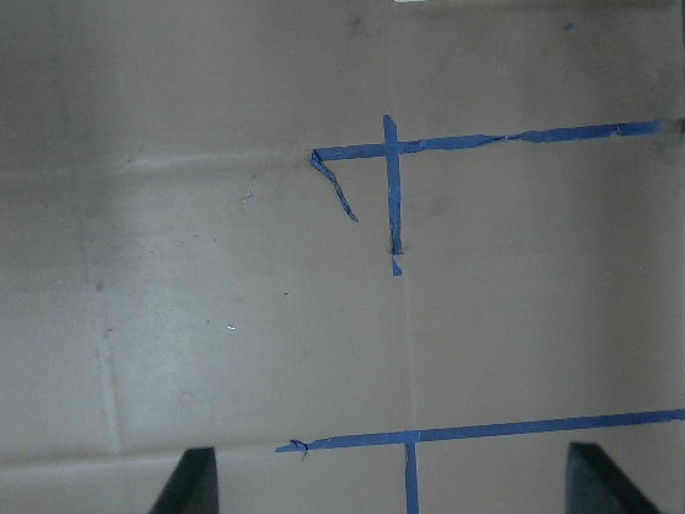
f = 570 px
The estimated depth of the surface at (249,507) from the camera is 0.494 m.
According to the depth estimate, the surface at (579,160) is 0.455 m from the camera.
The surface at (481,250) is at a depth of 0.465 m.
